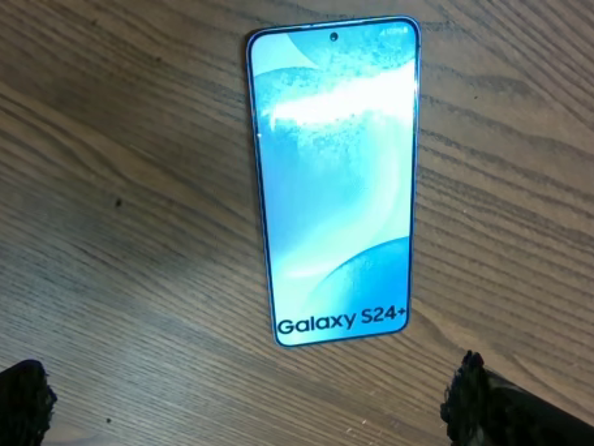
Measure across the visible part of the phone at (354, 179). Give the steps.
Physical span ≈ 7.4 cm
Opposite edges: (259, 189), (413, 174)
Span in pixels = √((413 − 259)² + (189 − 174)²) = 155 px
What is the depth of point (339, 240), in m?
0.210
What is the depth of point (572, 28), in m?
0.194
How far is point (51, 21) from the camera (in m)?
0.173
